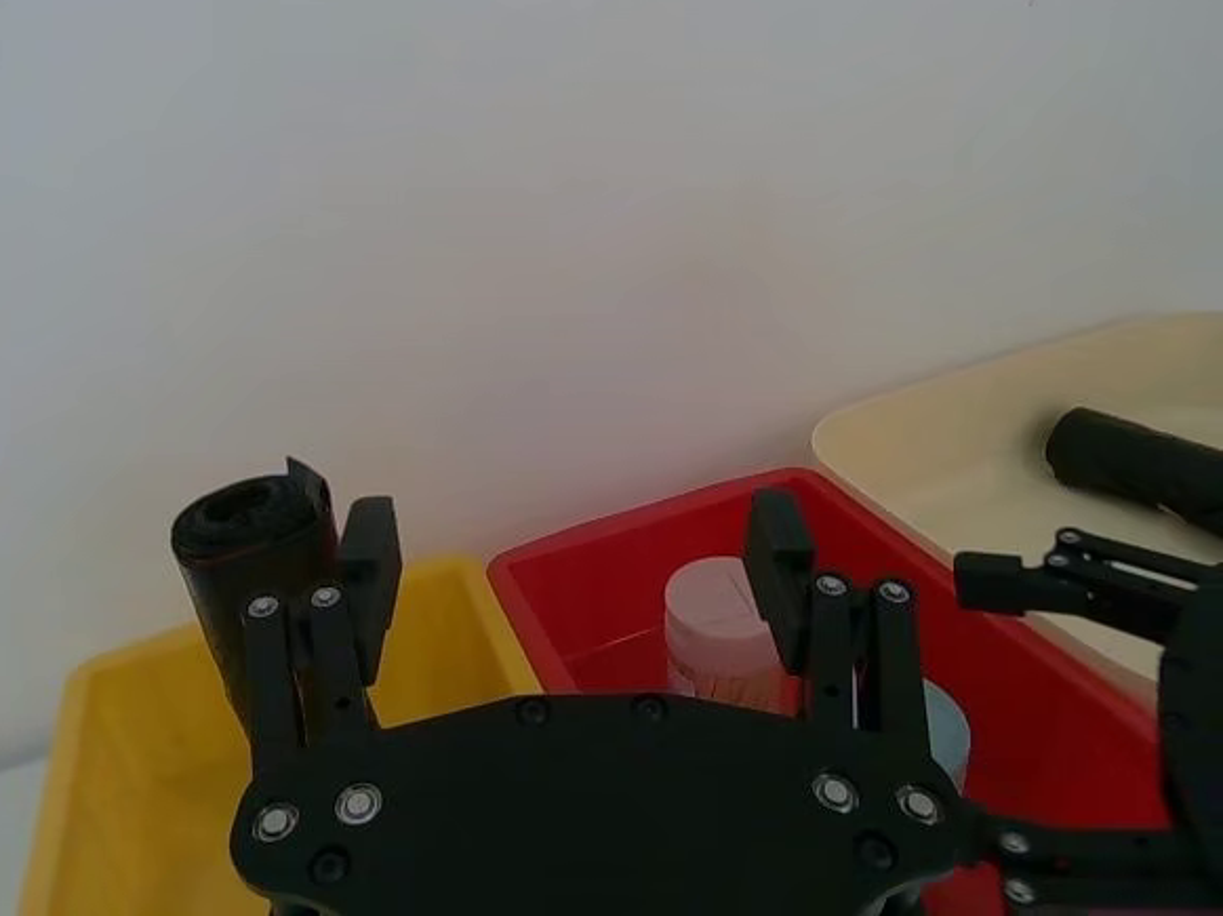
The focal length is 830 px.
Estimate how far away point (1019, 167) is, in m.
0.458
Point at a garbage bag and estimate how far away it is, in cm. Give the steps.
Position in the image: (1141, 464)
Endpoints: (1130, 501), (1153, 431)
Apparent size = √((1153 − 1130)² + (501 − 431)²) = 74 px
Physical size ≈ 4.4 cm
Depth = focal length × physical size ÷ apparent size = 830 × 4.4 ÷ 74 = 49.4 cm
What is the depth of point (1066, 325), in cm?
52.5
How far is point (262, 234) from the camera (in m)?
0.326
